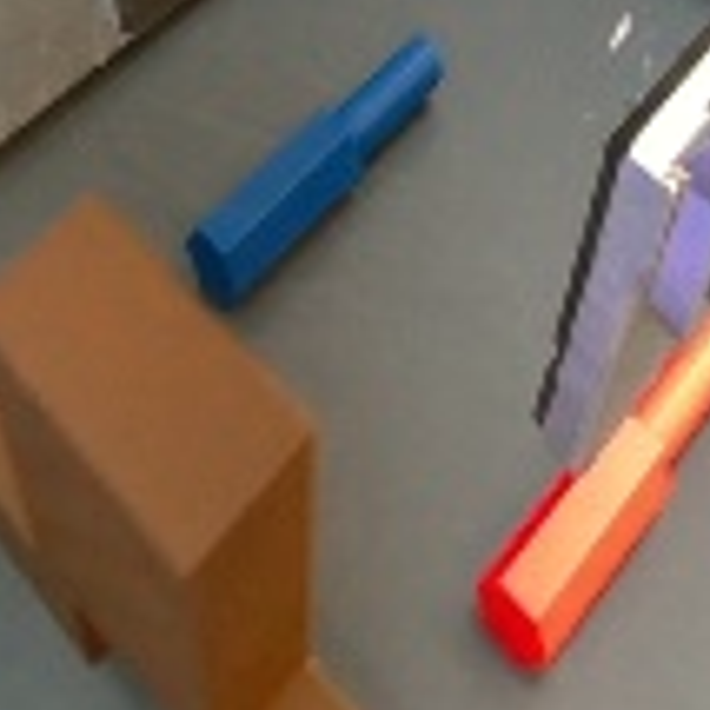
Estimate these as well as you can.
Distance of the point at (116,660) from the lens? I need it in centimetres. Its depth is about 26 centimetres.
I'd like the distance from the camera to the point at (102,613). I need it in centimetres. 22 centimetres, roughly.
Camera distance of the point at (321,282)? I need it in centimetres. That's 32 centimetres.
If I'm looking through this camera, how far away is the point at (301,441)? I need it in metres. 0.18 metres from the camera.
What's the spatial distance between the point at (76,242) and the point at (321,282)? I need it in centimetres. Approximately 14 centimetres.
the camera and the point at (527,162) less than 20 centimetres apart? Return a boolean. false
